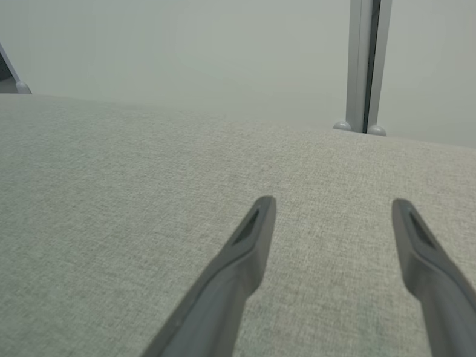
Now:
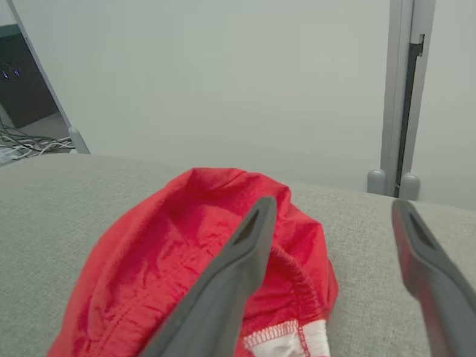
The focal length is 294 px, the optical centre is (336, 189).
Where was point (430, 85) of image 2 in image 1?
[395, 27]
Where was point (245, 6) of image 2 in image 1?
out of view
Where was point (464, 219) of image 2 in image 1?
[417, 144]
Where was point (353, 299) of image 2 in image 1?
[281, 201]
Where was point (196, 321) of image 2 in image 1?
on the gripper
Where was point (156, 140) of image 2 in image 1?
[109, 94]
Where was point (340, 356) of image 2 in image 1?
hidden
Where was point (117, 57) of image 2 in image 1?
out of view
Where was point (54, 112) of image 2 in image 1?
[7, 77]
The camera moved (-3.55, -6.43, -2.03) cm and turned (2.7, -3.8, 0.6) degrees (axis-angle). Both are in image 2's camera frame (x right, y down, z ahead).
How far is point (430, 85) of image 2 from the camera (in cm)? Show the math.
Same point in image 1: (395, 27)
Lens distortion: small
With the camera's turn undone = (395, 27) rotated by (-2.7, 3.8, -0.6) degrees = (412, 42)
Disparity in y = 42 - 85 = -43 px
Pixels from centre = 42 - 189 = -147 px
Depth = (focal length × move down - pixels from centre × move ahead) / disparity = (294 × (-6.43) - (-147) × (-2.03)) / (-43) = (-1890.42 - 298.41) / (-43) = -2188.83 / (-43) = 50.9 cm
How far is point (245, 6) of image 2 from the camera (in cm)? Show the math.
Same point in image 1: out of view, so can't triangulate
Estimated depth ≈ 52.5 cm
